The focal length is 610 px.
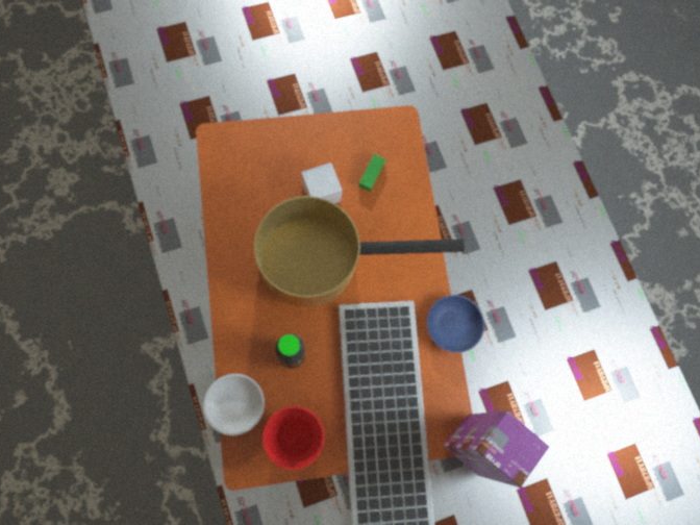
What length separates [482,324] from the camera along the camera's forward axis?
3.420 feet

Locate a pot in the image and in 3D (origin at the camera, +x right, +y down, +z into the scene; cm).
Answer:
(321, 250), at (-5.0, -2.1, 107.8)

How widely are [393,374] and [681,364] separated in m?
1.24

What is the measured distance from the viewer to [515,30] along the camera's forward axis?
122.7 cm

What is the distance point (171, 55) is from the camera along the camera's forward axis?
1165 mm

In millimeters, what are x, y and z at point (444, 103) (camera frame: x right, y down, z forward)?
(181, -305, 1174)

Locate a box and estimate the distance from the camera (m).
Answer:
(497, 447), 0.803 m

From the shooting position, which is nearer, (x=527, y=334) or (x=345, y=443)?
(x=345, y=443)

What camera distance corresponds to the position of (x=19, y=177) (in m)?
1.86

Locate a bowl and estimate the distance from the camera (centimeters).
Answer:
(233,404), 100.1 centimeters

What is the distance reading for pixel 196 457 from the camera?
1681 mm

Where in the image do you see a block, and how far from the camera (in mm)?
[322,183], 1057 mm

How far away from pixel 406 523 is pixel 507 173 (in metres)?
0.64

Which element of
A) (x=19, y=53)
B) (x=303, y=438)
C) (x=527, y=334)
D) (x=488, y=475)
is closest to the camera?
(x=488, y=475)

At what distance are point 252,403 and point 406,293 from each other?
0.32 meters

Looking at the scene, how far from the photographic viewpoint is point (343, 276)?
1.07 metres

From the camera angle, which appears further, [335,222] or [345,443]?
[335,222]

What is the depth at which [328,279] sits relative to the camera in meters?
1.06

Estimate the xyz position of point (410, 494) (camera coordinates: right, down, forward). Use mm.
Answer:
(97, 368, 972)

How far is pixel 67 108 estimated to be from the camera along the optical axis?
1926 mm

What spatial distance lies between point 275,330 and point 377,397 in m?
0.20
